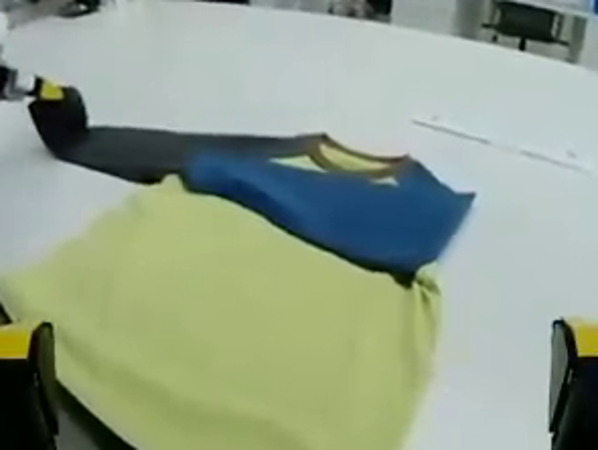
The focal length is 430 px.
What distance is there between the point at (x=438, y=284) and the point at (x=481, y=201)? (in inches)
6.4
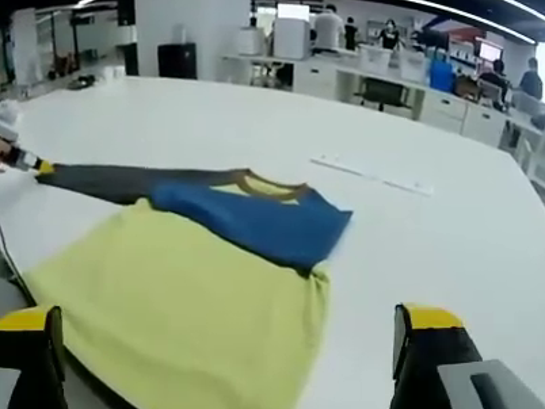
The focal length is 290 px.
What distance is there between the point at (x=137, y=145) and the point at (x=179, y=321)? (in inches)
20.6
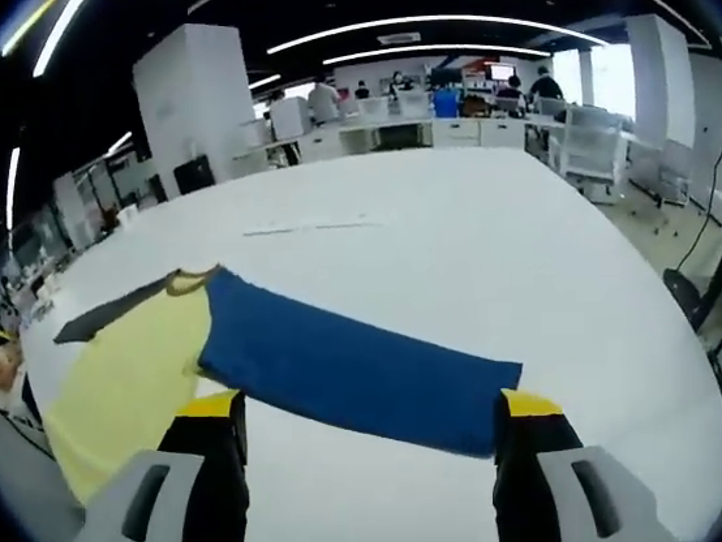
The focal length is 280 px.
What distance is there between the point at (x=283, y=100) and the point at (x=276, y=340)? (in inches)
99.6
